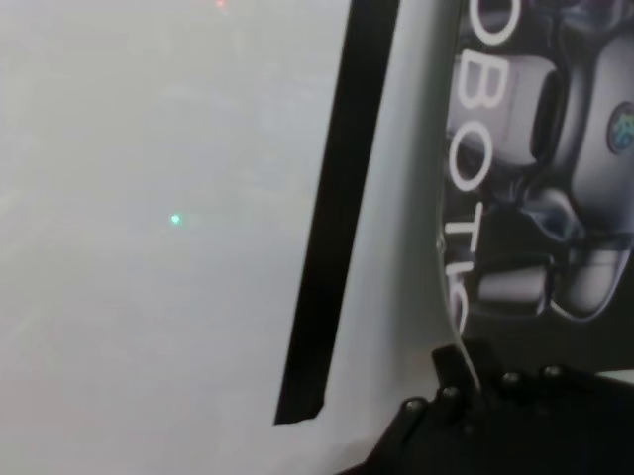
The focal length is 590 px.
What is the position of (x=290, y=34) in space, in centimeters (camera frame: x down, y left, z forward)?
(-5.0, 0.8, 14.0)

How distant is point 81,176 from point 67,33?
0.090 ft

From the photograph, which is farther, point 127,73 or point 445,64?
point 445,64

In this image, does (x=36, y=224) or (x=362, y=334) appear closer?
(x=36, y=224)

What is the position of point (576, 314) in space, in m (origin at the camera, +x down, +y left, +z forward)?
(0.025, -0.098, 0.234)

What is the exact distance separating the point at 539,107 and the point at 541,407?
0.11 metres

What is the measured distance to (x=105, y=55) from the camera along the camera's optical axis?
4.63 inches

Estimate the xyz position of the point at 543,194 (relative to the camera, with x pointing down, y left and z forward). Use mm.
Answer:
(-20, -79, 216)

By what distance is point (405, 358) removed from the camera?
194mm

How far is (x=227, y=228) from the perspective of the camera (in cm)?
14.5

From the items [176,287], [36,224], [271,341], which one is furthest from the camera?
[271,341]

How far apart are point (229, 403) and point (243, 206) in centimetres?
5.4

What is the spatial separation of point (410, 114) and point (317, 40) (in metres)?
0.04

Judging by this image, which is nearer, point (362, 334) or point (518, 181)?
point (362, 334)

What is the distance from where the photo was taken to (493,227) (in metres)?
0.21

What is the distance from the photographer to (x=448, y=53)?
0.18m

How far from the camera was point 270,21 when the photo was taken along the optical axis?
0.446 feet

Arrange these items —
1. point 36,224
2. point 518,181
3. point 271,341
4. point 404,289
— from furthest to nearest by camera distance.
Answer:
point 518,181 → point 404,289 → point 271,341 → point 36,224

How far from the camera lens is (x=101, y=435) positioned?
141mm

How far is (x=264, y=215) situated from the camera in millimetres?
150

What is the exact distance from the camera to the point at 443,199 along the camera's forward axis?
0.20 m

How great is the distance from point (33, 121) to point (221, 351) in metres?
0.07

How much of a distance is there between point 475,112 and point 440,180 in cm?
2.5
